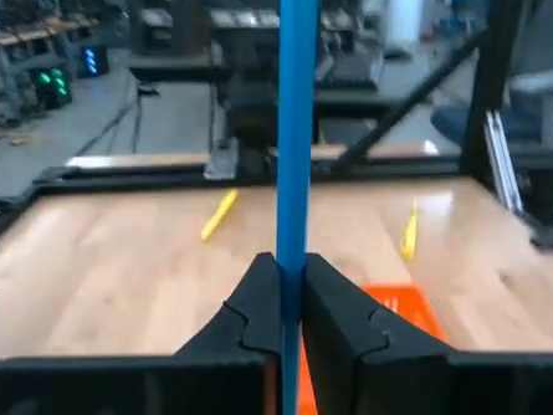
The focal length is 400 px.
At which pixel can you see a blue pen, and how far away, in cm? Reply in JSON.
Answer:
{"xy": [297, 126], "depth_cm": 8.5}

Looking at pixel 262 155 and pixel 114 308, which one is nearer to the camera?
pixel 114 308

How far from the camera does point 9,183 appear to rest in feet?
8.72

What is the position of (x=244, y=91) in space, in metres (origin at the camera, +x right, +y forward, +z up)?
(-0.049, 0.605, 0.176)

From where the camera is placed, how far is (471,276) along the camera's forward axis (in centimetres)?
45.8

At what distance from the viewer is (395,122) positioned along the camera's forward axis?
0.64 m

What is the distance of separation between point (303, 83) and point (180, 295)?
39.0 centimetres

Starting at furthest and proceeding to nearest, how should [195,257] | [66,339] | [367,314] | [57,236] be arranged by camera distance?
[57,236], [195,257], [66,339], [367,314]

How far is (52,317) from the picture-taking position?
16.04 inches

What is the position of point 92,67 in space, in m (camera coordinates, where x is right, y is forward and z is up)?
(-2.239, 4.737, 1.703)

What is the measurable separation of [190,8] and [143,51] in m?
0.84

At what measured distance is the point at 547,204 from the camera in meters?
0.70

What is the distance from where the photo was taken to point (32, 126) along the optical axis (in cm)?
382.1

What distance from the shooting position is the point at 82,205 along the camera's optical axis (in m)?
0.63

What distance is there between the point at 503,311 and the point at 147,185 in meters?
0.53

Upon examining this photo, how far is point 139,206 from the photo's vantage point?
24.39 inches

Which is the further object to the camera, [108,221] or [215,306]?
[108,221]

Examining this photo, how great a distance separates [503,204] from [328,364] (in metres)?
0.62
